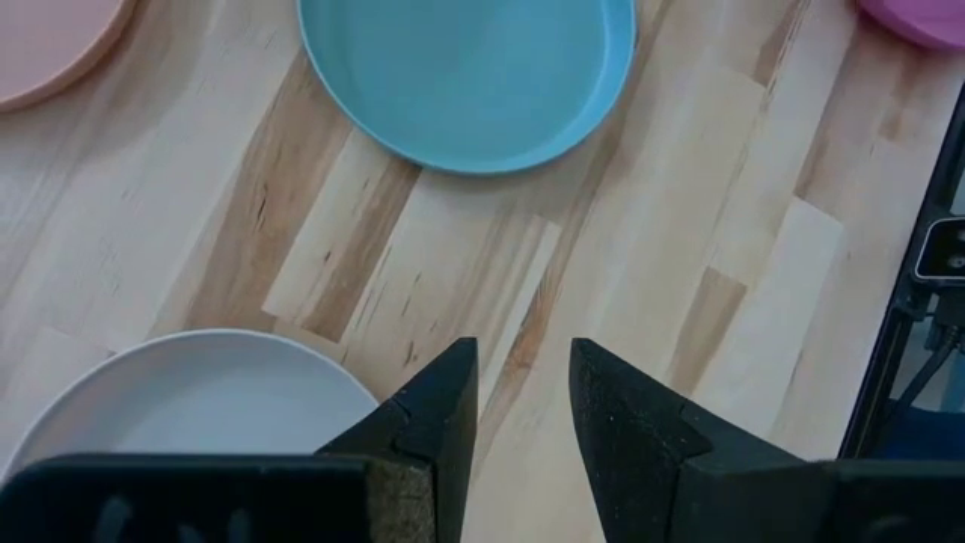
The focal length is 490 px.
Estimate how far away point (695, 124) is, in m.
0.309
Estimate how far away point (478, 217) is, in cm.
28.0
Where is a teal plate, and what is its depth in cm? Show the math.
Pixel: (477, 82)
Endpoints: (327, 87), (620, 87)
Size in the image = 620 - 327 = 293 px
Real size: about 16.4 cm
Depth = focal length * real size / size in the image = 490 * 16.4 / 293 = 27.4 cm
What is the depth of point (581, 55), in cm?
29.5
